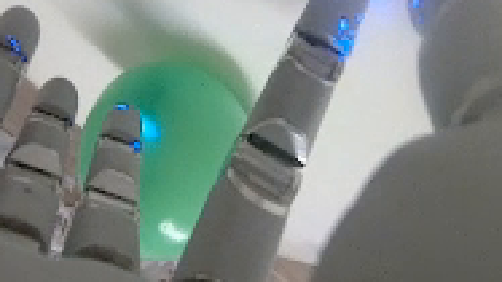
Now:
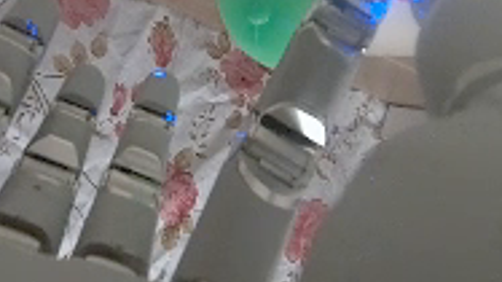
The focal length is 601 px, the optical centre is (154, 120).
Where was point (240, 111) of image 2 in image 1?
hidden
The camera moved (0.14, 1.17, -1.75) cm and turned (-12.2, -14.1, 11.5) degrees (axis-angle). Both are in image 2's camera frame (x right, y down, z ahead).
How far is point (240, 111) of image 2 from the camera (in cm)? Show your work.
Match in image 1: hidden, so can't triangulate
Depth ≈ 67.6 cm
